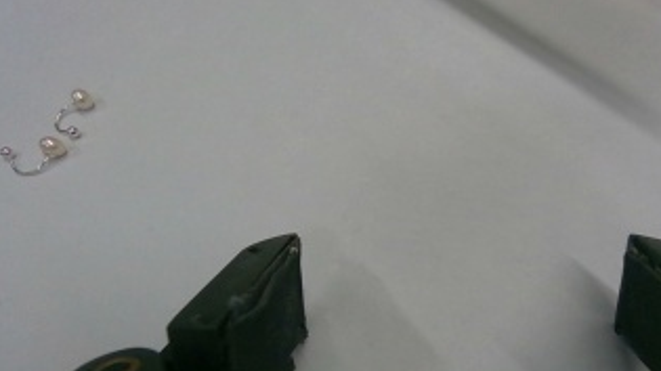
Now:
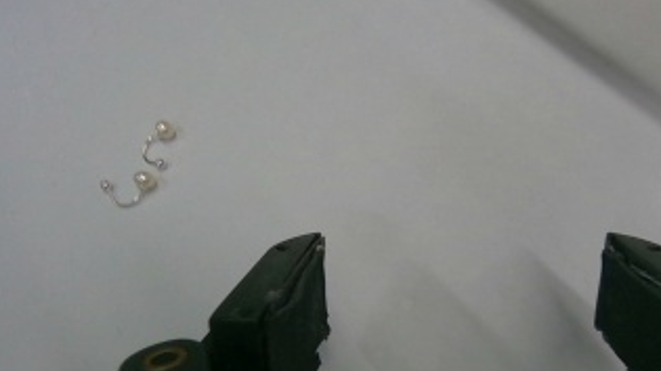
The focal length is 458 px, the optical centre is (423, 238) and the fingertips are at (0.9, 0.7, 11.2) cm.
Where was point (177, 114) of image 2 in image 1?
[97, 85]
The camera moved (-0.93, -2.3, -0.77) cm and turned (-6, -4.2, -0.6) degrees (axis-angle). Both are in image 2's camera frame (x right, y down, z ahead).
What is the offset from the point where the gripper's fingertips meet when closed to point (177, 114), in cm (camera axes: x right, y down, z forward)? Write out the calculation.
Same point in image 1: (97, 85)
Lens distortion: small
With the camera's turn undone = (97, 85) rotated by (6, 4.2, 0.6) degrees = (135, 35)
Shift in y = 35 - 114 = -79 px
Pixels from centre = 35 - 238 = -203 px
Depth = (focal length * move down - pixels from centre * move ahead) / shift = (458 * (-2.3) - (-203) * (-0.77)) / (-79) = (-1053.4 - 156.31) / (-79) = -1209.71 / (-79) = 15.3 cm
Right of the camera = (x - centre x) * depth / focal length = (177 - 423) * 15.3 / 458 = -8.2 cm
Down from the camera = (y - centre y) * depth / focal length = (114 - 238) * 15.3 / 458 = -4.1 cm
From the fingertips = (right, down, depth) - fingertips = (-8.2, -4.1, 15.3) - (0.9, 0.7, 11.2) = (-9.1, -4.8, 4.1) cm
Is that point where the fingertips would close? no
